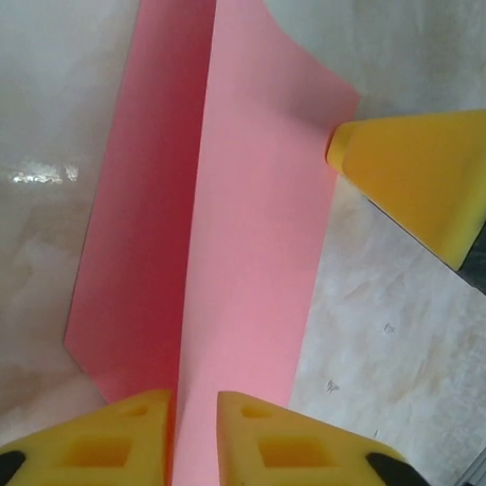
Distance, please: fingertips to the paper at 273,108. roughly 88 millimeters
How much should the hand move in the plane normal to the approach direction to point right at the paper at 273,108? right by 23 millimeters, then up by 57 millimeters
